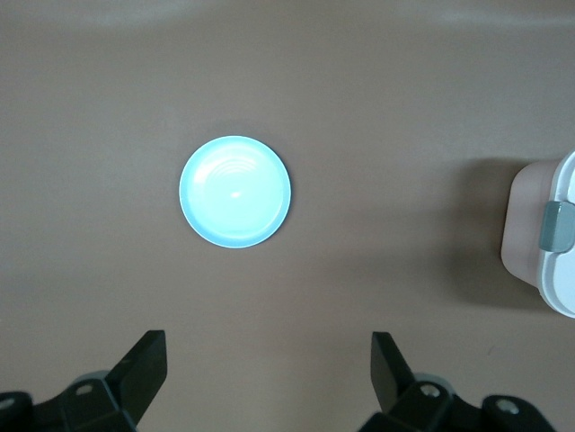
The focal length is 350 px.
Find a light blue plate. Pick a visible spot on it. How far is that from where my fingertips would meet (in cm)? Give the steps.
Where the fingertips would meet: pixel (268, 351), depth ~ 16.4 cm
Light blue plate: pixel (234, 182), depth ~ 58.7 cm
Forward = object depth - fingertip depth = 58.7 - 16.4 = 42.3 cm
Right of the fingertips ~ -8.3 cm
Down from the fingertips ~ -12.5 cm
Distance = sqrt(forward**2 + right**2 + down**2) = sqrt(42.3**2 + (-8.3)**2 + (-12.5)**2) = 44.9 cm
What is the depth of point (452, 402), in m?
0.100
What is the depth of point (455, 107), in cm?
57.5
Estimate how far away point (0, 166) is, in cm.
59.7
